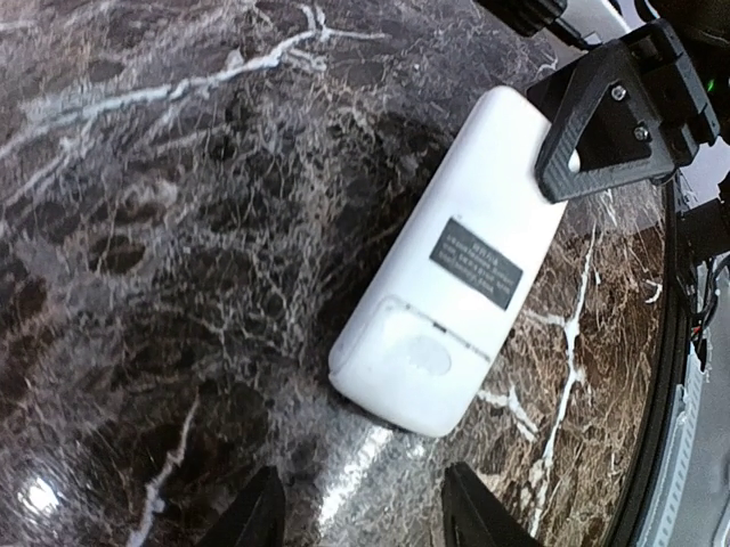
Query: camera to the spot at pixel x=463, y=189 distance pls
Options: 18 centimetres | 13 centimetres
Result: 13 centimetres
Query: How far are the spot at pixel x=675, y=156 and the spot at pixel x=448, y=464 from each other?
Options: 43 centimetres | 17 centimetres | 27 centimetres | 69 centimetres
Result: 17 centimetres
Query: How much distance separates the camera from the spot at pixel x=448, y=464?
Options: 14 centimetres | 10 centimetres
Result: 14 centimetres
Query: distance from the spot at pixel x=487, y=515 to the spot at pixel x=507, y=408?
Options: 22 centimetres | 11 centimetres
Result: 11 centimetres
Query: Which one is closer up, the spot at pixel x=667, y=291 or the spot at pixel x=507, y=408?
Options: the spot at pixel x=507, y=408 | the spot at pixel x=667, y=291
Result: the spot at pixel x=507, y=408
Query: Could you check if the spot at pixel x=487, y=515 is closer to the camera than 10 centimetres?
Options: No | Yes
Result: Yes
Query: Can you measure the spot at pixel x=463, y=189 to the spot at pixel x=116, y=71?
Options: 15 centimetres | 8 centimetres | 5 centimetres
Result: 15 centimetres
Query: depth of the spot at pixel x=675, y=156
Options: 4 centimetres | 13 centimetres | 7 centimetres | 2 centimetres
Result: 13 centimetres
